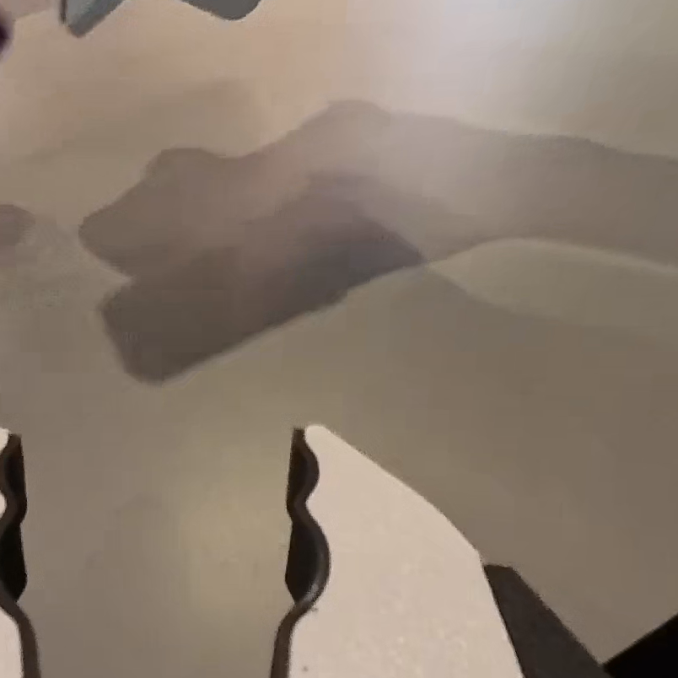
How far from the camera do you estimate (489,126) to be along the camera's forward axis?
358mm

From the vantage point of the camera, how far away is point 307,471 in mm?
119

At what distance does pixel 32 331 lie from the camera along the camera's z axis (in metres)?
0.248

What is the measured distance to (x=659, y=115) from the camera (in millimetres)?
369
